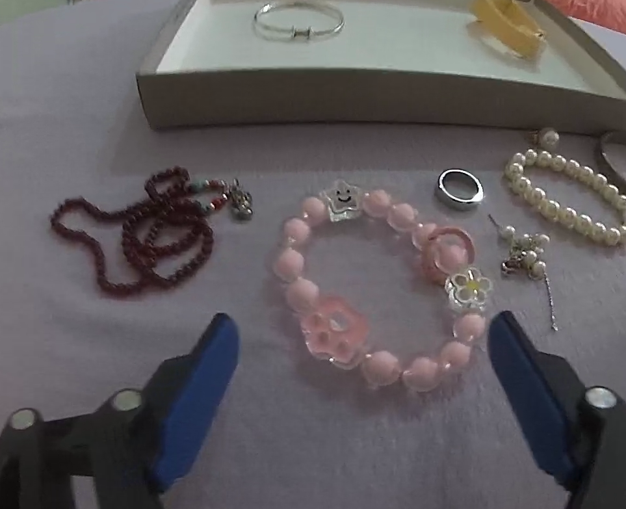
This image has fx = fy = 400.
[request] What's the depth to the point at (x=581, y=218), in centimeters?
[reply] 16.0
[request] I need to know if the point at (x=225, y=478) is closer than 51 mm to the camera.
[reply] no
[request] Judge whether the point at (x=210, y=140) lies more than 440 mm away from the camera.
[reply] no
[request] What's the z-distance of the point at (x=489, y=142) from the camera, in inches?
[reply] 7.8
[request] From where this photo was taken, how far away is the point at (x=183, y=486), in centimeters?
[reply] 10.7
